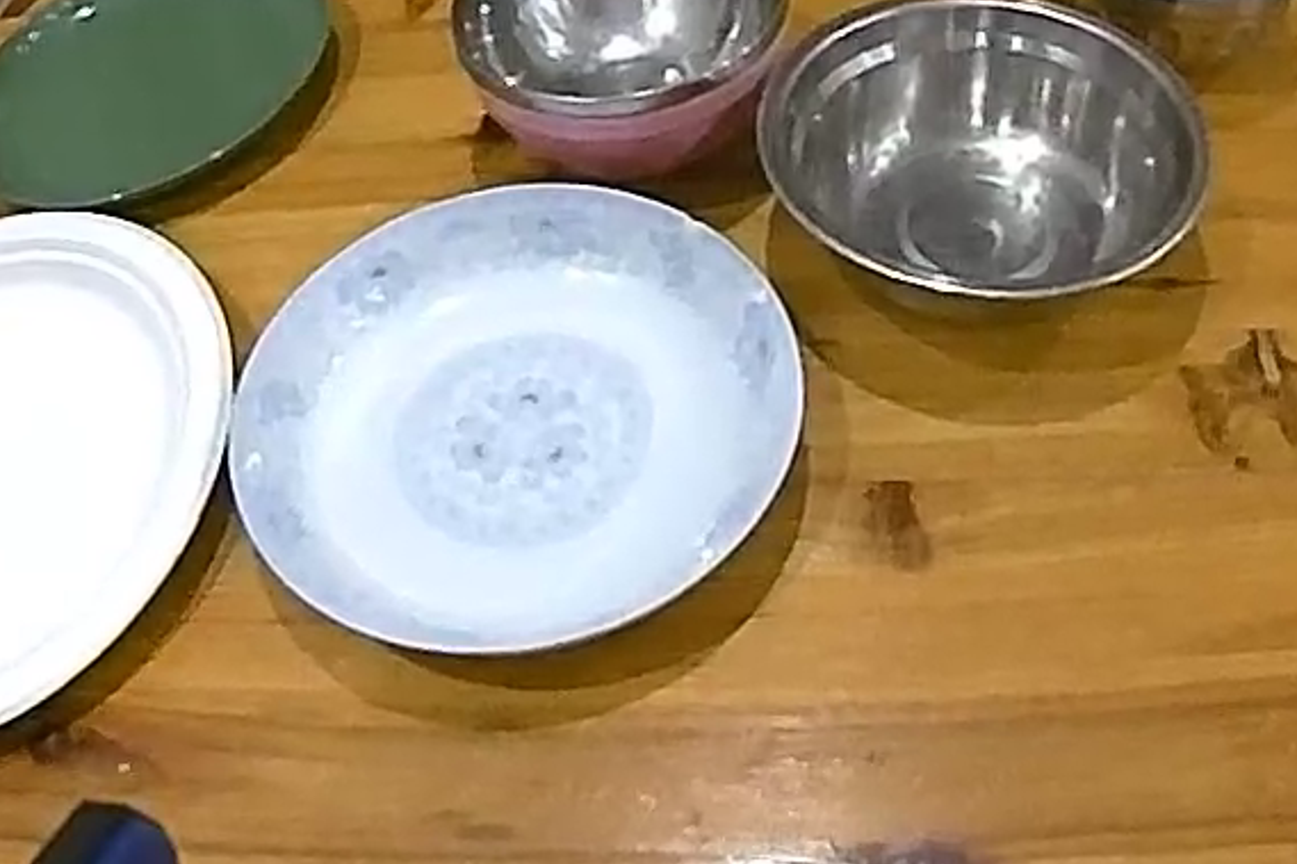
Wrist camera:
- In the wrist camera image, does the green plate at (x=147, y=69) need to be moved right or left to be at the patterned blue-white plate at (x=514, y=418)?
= right
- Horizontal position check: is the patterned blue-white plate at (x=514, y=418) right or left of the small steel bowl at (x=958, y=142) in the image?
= left
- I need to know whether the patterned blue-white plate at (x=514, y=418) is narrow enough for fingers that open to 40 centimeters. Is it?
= Yes.
